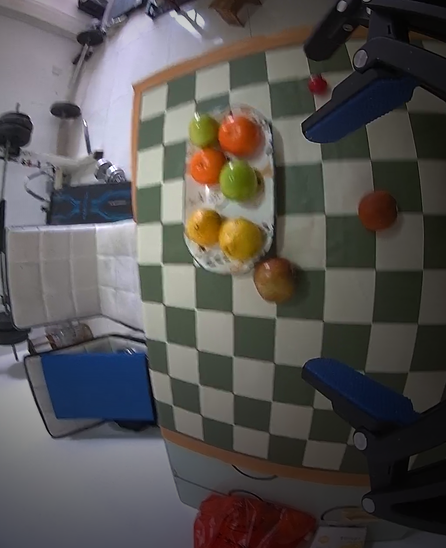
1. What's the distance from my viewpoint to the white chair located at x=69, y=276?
96.8 centimeters
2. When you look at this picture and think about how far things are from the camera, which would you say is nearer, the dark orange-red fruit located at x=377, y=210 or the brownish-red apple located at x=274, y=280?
the dark orange-red fruit
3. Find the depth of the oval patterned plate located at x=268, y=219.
37.8 centimeters
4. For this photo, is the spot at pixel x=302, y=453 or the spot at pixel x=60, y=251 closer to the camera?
the spot at pixel x=302, y=453
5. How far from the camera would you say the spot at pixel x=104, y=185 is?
140.4 centimeters
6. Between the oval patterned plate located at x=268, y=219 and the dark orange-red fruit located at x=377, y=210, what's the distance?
15.7 centimeters
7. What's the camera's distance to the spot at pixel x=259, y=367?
43.3 centimeters
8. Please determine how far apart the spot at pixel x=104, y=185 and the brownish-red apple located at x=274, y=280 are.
141.2 centimeters
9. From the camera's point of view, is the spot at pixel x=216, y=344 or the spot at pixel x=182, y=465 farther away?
the spot at pixel x=182, y=465
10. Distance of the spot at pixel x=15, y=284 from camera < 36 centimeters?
no
